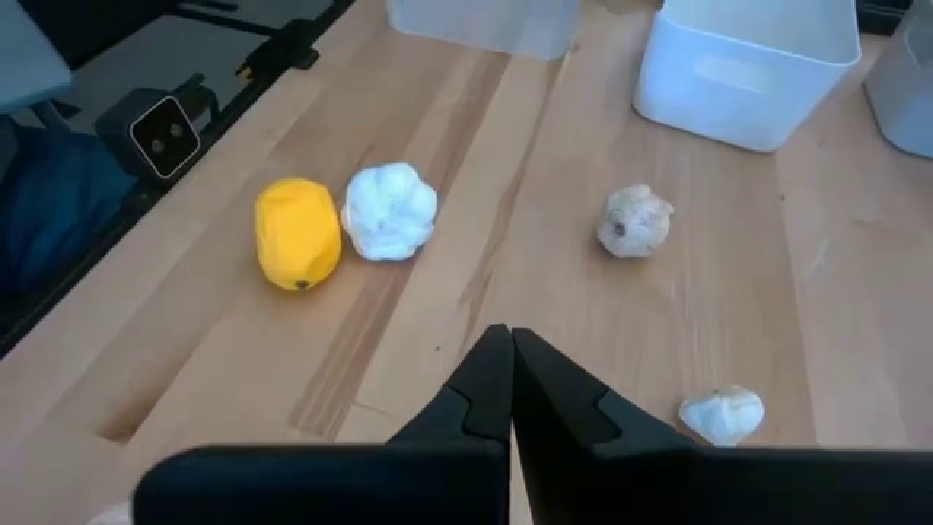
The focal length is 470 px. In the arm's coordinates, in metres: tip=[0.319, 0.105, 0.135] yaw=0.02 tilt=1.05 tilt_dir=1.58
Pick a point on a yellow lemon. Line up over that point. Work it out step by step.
Yellow lemon: at (296, 210)
Going straight down, the gripper lands at: (490, 500)
Error right in the image ≈ -0.104 m
Error up in the image ≈ 0.132 m
Image right, in the arm's axes = (cos(yaw), sin(yaw)) = (cos(0.02), sin(0.02)) = (1.000, 0.020)
Image up, in the arm's axes = (-sin(yaw), cos(yaw)) = (-0.020, 1.000)
Move = error right · image right + error up · image up = -0.104 · (1.000, 0.020) + 0.132 · (-0.020, 1.000) = (-0.107, 0.130) m
Target = tip + move = (0.319, 0.105) + (-0.107, 0.130) = (0.212, 0.235) m
Length of the move = √((-0.107)² + 0.130²) = 0.168 m
Lined up already (within 0.02 m)? 0.168 ≥ 0.02, so no
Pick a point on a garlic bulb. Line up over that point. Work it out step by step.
Garlic bulb: at (633, 231)
Going straight down, the gripper lands at: (490, 500)
Error right in the image ≈ 0.088 m
Error up in the image ≈ 0.139 m
Image right, in the arm's axes = (cos(yaw), sin(yaw)) = (cos(0.02), sin(0.02)) = (1.000, 0.020)
Image up, in the arm's axes = (-sin(yaw), cos(yaw)) = (-0.020, 1.000)
Move = error right · image right + error up · image up = 0.088 · (1.000, 0.020) + 0.139 · (-0.020, 1.000) = (0.085, 0.141) m
Target = tip + move = (0.319, 0.105) + (0.085, 0.141) = (0.404, 0.246) m
Length of the move = √(0.085² + 0.141²) = 0.165 m
Lined up already (within 0.02 m)? 0.165 ≥ 0.02, so no
